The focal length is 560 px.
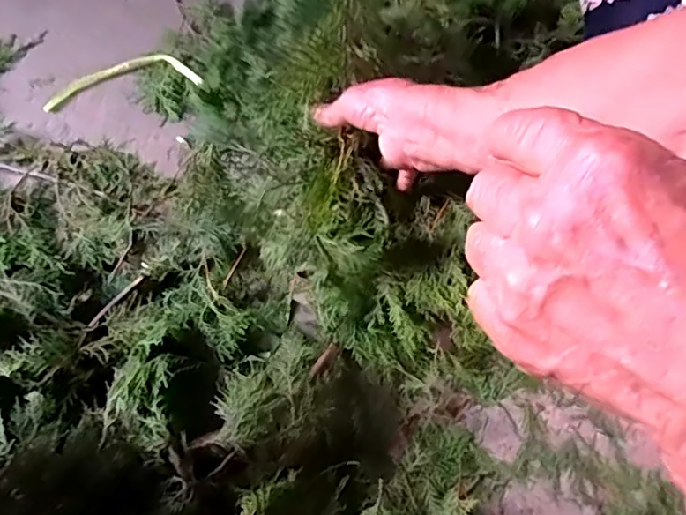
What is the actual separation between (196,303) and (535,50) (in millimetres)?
479

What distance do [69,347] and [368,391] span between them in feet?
1.020

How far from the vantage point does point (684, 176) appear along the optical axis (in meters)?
0.142

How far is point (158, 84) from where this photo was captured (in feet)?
2.386

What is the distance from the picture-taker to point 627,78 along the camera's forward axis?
10.63 inches

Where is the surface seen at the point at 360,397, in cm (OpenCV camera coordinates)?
(1.9, 15.8, 62.9)

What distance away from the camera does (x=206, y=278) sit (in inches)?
24.49

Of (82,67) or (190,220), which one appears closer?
(190,220)

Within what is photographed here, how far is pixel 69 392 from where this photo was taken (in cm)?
52.6

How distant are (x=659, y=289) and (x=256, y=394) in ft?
1.409

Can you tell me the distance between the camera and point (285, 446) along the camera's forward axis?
22.40 inches

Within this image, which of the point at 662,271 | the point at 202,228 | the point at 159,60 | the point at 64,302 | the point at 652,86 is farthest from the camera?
the point at 159,60

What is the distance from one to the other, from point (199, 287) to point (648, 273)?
1.765 feet

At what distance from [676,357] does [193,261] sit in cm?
55.8

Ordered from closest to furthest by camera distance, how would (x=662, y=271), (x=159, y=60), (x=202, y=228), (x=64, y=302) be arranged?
1. (x=662, y=271)
2. (x=64, y=302)
3. (x=202, y=228)
4. (x=159, y=60)

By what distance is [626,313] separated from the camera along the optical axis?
0.143 metres

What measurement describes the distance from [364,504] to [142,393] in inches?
9.65

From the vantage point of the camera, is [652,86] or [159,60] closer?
[652,86]

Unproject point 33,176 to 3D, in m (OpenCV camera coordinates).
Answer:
(-0.378, -0.098, 0.679)

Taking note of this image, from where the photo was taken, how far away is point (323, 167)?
0.526 metres

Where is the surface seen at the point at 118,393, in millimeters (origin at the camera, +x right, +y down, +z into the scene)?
(-207, 125, 513)

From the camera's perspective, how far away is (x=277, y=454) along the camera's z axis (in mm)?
560

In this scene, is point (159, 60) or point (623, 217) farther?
point (159, 60)
